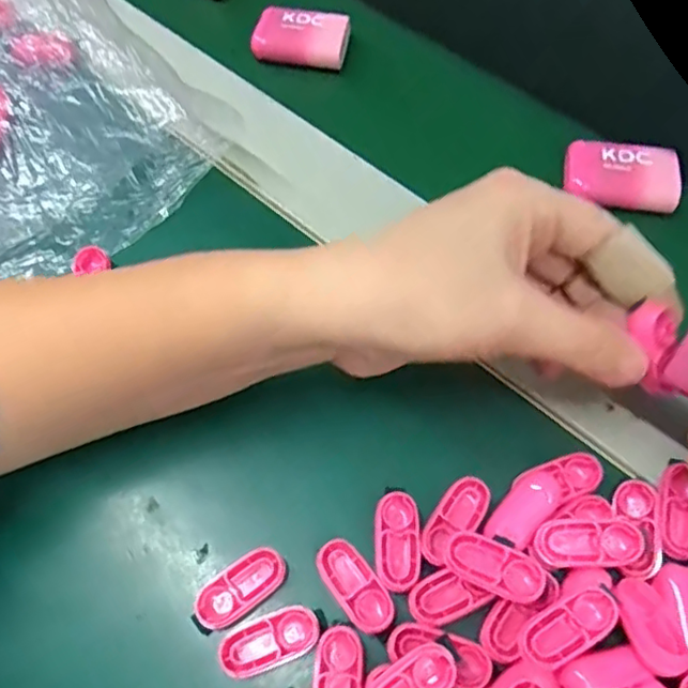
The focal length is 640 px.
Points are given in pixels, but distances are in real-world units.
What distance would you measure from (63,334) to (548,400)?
0.183 metres

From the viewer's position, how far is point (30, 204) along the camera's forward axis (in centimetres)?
28.0

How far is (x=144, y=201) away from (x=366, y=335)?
16.4 cm

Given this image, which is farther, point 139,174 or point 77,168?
point 139,174

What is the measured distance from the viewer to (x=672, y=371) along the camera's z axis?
0.695ft

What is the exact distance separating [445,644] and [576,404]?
0.360 ft

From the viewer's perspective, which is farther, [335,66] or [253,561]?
[335,66]

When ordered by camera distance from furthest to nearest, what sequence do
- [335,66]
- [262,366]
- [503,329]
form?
[335,66], [262,366], [503,329]

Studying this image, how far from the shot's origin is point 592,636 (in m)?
0.202

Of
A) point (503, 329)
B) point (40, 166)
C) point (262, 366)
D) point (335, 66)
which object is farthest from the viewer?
point (335, 66)

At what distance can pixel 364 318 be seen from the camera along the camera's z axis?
19.8 cm

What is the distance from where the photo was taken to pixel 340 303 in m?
0.199

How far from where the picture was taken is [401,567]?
228 millimetres

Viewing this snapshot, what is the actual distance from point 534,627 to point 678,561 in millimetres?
60

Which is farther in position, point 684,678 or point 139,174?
point 139,174

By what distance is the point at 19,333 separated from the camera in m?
0.201

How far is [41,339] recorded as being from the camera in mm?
201

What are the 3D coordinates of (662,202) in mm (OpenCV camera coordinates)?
(150, -66, 305)

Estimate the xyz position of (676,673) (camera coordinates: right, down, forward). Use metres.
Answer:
(0.103, 0.102, 0.198)

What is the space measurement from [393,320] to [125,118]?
0.519ft

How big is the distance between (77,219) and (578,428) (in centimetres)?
23.9

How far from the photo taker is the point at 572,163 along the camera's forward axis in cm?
31.3

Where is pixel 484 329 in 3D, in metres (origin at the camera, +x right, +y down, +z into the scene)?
(0.043, -0.005, 0.198)
